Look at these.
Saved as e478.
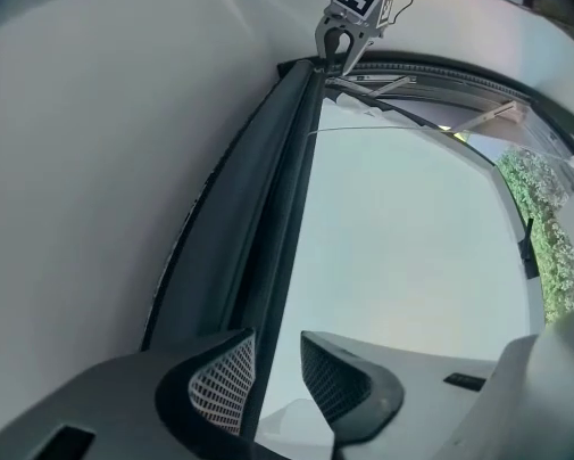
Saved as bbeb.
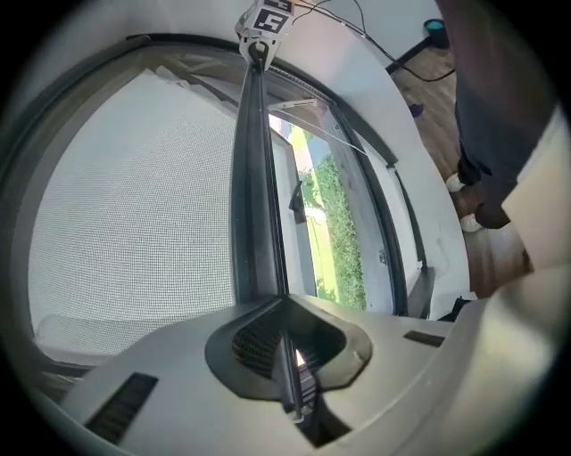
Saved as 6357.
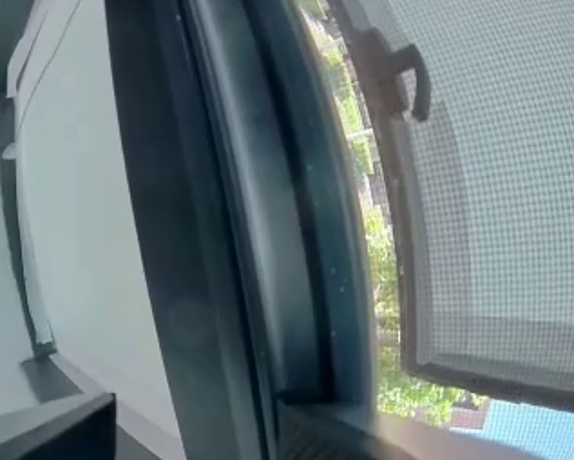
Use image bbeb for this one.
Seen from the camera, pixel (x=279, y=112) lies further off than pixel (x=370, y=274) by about 18.9 centimetres.
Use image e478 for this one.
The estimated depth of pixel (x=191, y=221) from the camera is 22.8 centimetres.
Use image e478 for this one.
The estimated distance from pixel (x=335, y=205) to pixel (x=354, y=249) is 8.7 centimetres.
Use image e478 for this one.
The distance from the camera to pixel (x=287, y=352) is 18.9 centimetres.
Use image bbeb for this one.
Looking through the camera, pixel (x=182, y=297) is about 21.1 centimetres away.
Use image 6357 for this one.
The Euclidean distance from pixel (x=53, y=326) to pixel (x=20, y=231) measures 29.8 centimetres.
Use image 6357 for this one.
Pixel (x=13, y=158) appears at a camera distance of 52.9 centimetres.
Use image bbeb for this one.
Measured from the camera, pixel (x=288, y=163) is 65.0 centimetres away.
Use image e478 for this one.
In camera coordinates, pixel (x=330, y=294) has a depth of 22.7 centimetres.
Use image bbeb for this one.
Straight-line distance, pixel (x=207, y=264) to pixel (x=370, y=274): 42.7 centimetres.
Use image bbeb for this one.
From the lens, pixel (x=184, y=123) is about 28.3 centimetres away.
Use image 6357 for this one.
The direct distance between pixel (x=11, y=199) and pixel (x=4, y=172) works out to 8.8 centimetres.
